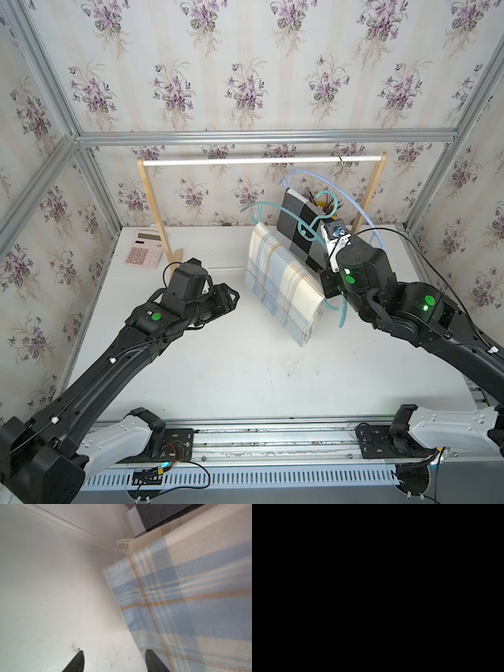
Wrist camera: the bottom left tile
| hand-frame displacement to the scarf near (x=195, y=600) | right 8cm, up 3cm, forward 3cm |
